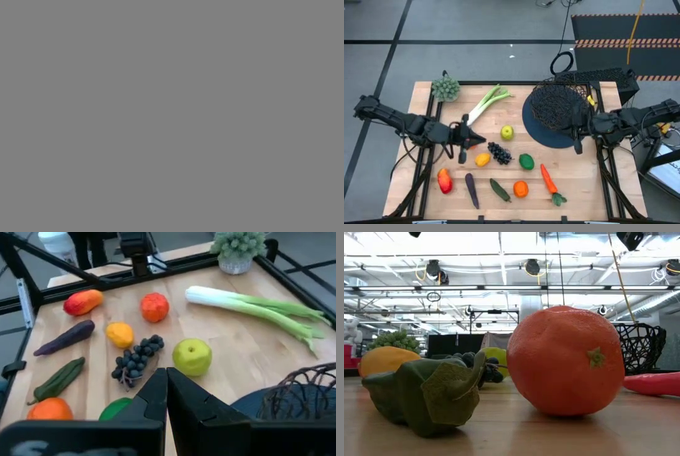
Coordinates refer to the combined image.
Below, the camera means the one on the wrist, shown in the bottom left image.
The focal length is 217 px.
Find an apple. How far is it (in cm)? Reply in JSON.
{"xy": [191, 357], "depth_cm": 39.3}
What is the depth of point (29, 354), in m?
0.559
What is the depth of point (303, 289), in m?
0.524
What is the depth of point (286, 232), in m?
2.436
